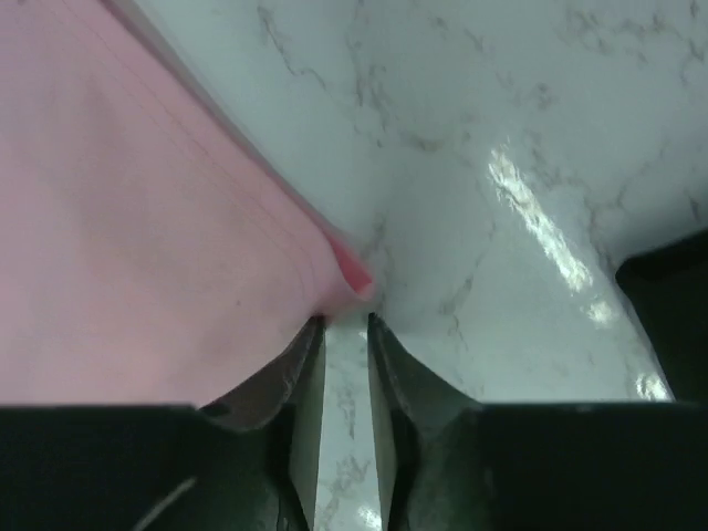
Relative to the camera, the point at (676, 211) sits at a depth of 124 mm.
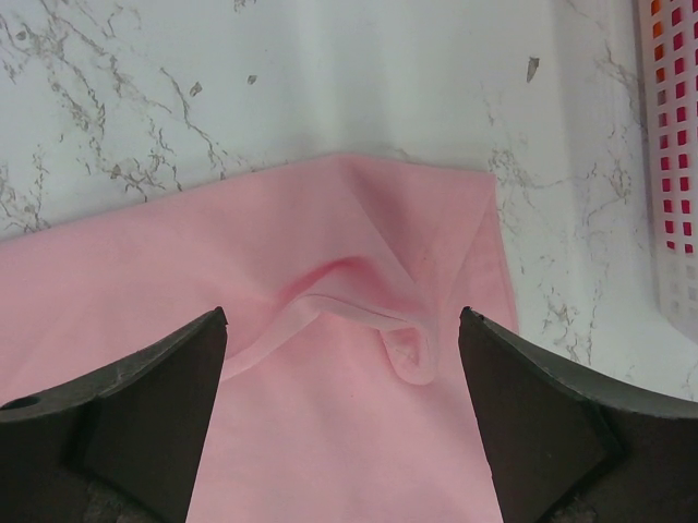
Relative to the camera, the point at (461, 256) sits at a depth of 225 mm.
